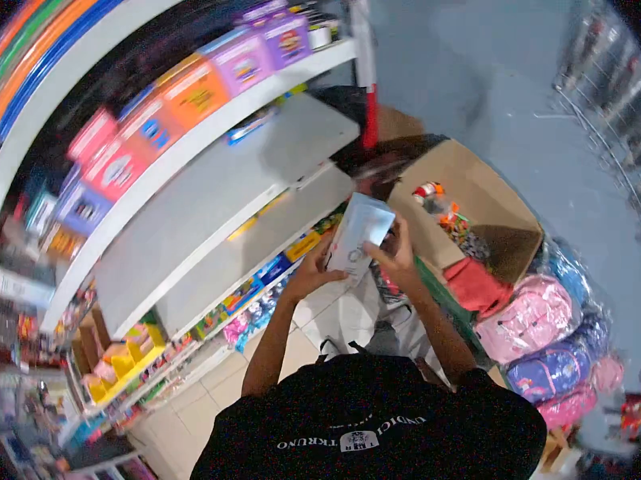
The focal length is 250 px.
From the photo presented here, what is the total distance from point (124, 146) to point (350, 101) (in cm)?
88.6

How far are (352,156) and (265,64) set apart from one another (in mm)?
724

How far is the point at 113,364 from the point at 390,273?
3.559 ft

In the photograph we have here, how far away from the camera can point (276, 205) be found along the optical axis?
86.1 centimetres

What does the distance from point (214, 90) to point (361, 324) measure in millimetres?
1346

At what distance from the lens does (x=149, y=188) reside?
31.7cm

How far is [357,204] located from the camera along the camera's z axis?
1.300 ft

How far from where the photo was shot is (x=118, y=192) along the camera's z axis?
0.897 feet

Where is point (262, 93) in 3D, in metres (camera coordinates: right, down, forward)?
(-0.094, -0.241, 0.345)

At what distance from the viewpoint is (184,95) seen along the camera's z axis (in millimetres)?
251

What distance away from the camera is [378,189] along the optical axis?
1040 mm

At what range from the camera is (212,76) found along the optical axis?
260mm

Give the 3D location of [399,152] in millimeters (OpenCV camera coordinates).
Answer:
(322, -357, 921)

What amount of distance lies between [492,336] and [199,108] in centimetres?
109.1

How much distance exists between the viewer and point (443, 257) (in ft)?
2.20

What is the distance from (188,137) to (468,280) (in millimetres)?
756

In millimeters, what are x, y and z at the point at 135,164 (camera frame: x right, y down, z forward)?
(-266, -112, 271)

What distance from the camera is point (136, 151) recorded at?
0.844 feet
